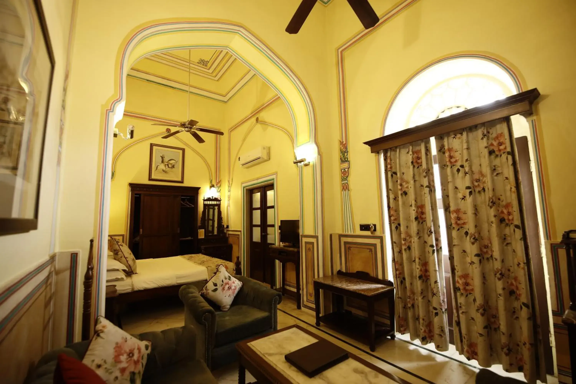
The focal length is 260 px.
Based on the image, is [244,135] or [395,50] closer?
[395,50]

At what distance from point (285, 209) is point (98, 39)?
3.45m

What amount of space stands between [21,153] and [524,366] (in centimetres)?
352

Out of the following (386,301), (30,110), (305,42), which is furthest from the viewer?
(305,42)

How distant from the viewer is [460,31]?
106 inches

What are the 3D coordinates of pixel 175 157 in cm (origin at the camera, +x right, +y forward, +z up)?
(-271, 631, 83)

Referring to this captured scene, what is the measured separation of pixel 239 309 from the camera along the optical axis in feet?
8.96

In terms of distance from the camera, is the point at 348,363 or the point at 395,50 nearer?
the point at 348,363

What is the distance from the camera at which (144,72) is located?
19.2 ft

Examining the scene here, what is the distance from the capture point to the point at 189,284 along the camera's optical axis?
312 centimetres

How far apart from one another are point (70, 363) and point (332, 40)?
4.64m

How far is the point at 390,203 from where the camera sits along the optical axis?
10.2 feet

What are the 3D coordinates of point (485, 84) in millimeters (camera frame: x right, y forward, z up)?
(2022, 2688, 1098)

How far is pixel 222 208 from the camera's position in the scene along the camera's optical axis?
22.3 ft

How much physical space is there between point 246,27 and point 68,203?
9.24 ft

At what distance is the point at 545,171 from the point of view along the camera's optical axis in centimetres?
211

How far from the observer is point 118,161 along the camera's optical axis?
5.60m

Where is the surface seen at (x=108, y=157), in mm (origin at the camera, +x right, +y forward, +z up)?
(-1541, 2242, 297)

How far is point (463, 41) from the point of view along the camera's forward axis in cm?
266

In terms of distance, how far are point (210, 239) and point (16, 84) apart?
5467 millimetres

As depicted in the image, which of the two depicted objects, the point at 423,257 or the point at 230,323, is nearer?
the point at 230,323

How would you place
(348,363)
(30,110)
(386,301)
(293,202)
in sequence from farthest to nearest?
1. (293,202)
2. (386,301)
3. (348,363)
4. (30,110)

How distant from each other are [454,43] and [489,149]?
1.20 m
